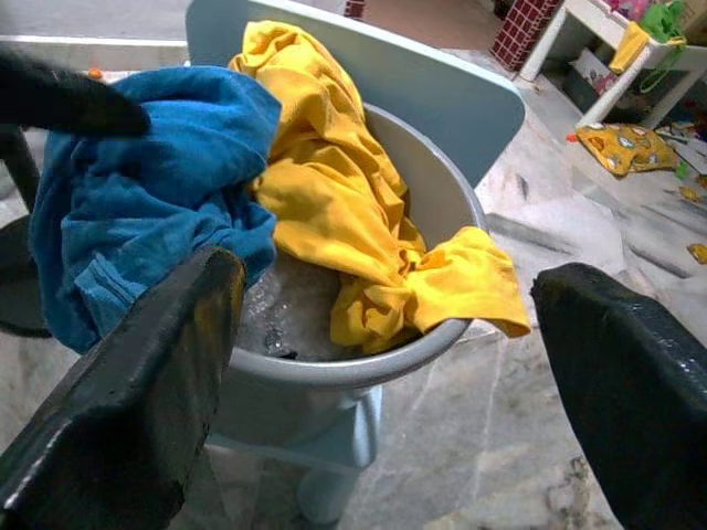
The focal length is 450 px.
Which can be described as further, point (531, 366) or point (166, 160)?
point (531, 366)

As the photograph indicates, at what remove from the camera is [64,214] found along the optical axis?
0.980ft

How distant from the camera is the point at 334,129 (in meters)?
0.407

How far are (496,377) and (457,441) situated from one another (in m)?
0.196

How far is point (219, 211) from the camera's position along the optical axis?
0.963 ft

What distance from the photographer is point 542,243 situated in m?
1.375

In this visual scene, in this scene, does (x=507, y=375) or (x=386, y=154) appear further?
(x=507, y=375)

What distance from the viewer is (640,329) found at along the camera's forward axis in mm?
68

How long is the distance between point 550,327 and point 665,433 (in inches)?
1.35

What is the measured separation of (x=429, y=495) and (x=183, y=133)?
2.697 ft

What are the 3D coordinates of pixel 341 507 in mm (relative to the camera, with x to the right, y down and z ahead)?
(-20, 417, 750)

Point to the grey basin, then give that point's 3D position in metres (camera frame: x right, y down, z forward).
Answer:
(443, 210), at (0.094, -0.053, 0.468)

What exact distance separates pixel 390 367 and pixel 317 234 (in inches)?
4.97

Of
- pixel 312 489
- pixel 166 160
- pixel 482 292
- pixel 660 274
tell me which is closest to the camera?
pixel 166 160

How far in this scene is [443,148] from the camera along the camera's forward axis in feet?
1.804

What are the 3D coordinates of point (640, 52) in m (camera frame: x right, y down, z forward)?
(1.044, -0.761, 1.609)

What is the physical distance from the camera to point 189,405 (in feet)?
0.234

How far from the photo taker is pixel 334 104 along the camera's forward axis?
0.419m
